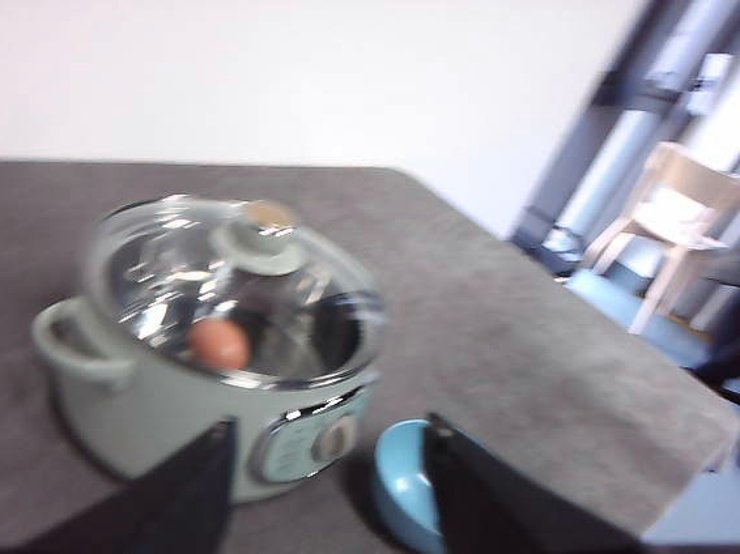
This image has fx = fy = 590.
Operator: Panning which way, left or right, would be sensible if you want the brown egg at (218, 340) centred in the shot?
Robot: Left.
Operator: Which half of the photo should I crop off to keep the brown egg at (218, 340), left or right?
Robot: Right.
